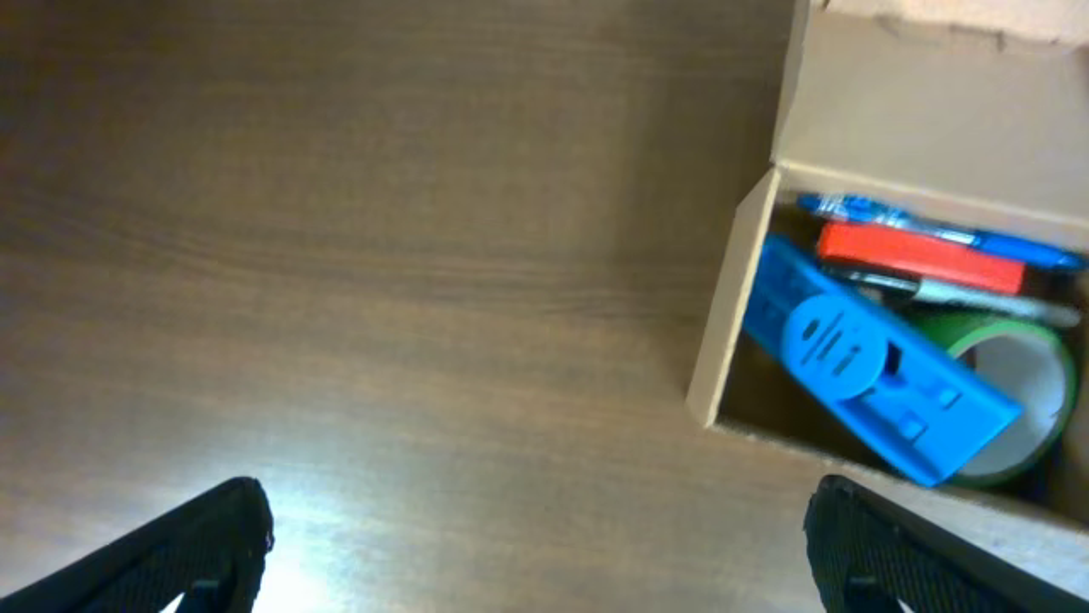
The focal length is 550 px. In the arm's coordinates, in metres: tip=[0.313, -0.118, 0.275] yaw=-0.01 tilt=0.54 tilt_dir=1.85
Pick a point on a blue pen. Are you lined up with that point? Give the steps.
Blue pen: pixel (856, 210)
Where the gripper would land: (614, 381)
Error right in the picture ≈ 0.128 m
Error up in the picture ≈ 0.096 m
Picture right, in the arm's axes = (cos(yaw), sin(yaw)) = (cos(-0.01), sin(-0.01)) = (1.000, -0.010)
Picture up, in the arm's axes = (-sin(yaw), cos(yaw)) = (0.010, 1.000)
Move = error right * picture right + error up * picture up = 0.128 * (1.000, -0.010) + 0.096 * (0.010, 1.000) = (0.129, 0.095) m
New position = tip + move = (0.313, -0.118) + (0.129, 0.095) = (0.442, -0.023) m
Distance to move = sqrt(0.129^2 + 0.095^2) = 0.160 m
Lined up (within 0.02 m)? 0.160 >= 0.02, so no
